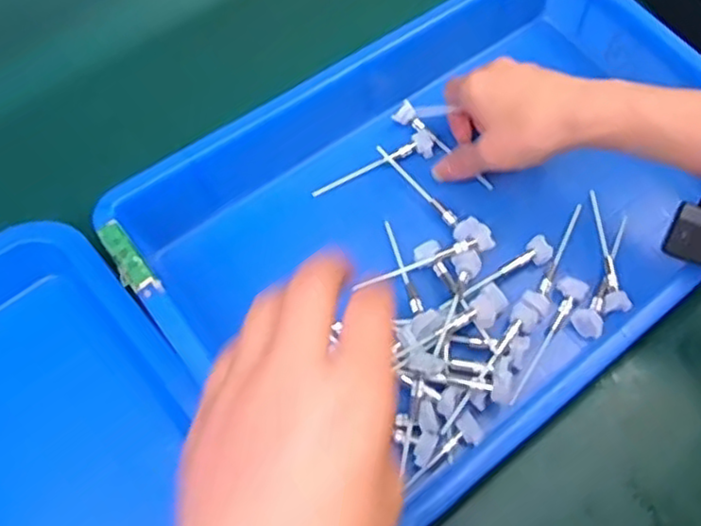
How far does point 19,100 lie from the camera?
63.8cm

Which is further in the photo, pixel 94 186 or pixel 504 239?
pixel 94 186

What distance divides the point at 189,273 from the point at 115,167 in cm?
31.4

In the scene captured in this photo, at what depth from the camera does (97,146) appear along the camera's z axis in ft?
2.224

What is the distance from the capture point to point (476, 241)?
1.327 feet

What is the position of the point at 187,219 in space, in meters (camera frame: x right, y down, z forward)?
(-0.094, -0.027, 0.419)

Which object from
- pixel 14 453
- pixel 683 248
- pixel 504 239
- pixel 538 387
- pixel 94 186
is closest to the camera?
pixel 683 248

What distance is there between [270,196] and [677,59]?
282mm

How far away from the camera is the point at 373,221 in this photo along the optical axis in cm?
44.2

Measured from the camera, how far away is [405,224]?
43.4 cm

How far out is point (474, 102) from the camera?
0.398 m

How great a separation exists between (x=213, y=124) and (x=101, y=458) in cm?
34.0

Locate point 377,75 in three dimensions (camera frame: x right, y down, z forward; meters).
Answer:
(0.019, -0.127, 0.454)

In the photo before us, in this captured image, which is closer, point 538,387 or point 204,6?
point 538,387

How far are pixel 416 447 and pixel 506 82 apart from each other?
21.2 cm

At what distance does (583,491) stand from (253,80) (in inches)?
21.17

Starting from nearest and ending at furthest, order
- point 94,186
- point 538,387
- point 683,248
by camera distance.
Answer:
1. point 683,248
2. point 538,387
3. point 94,186

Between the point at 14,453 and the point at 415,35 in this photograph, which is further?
the point at 14,453

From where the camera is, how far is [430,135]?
45.3 centimetres

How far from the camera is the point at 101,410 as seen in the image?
0.575 metres

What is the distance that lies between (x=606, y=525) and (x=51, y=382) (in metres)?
0.416

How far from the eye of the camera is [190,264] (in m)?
0.418

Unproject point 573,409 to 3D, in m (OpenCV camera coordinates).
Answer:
(0.130, 0.085, 0.385)
